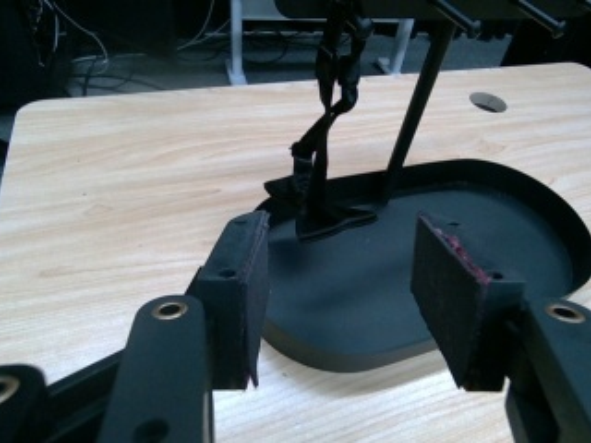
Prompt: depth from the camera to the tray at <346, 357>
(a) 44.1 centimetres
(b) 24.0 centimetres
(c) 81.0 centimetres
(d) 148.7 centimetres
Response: b

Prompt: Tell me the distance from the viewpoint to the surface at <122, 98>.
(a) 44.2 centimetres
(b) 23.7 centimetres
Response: a

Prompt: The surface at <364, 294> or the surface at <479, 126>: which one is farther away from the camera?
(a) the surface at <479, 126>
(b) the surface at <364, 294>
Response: a

